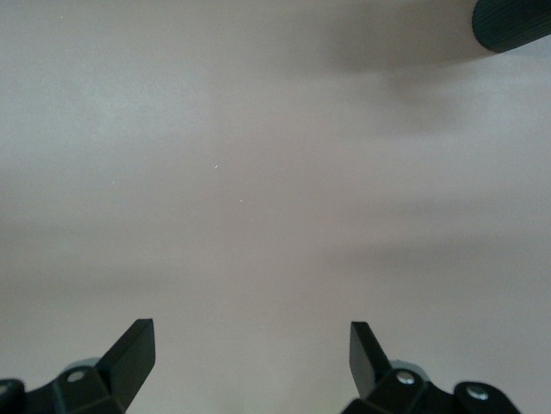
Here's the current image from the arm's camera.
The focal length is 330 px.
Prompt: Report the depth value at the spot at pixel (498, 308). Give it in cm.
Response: 58.6

